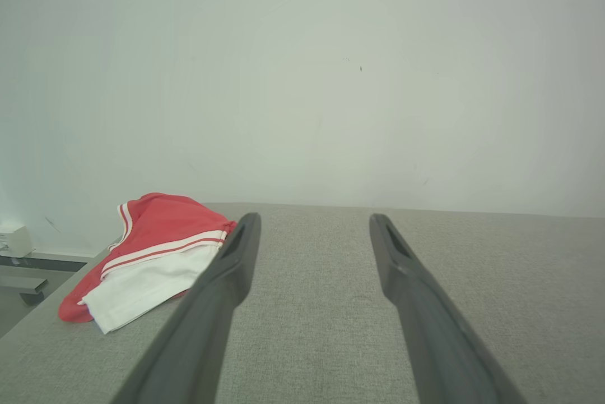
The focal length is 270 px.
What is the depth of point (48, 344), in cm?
24.7
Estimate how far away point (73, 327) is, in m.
0.26
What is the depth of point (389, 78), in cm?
57.5
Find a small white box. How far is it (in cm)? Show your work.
Position in the image: (10, 238)
Edges: (4, 222), (20, 257)
Size in the image = sqrt((20 - 4)**2 + (257 - 222)**2) = 38 px
Physical size ~ 11.7 cm
Depth = focal length * physical size / size in the image = 270 * 11.7 / 38 = 83.1 cm
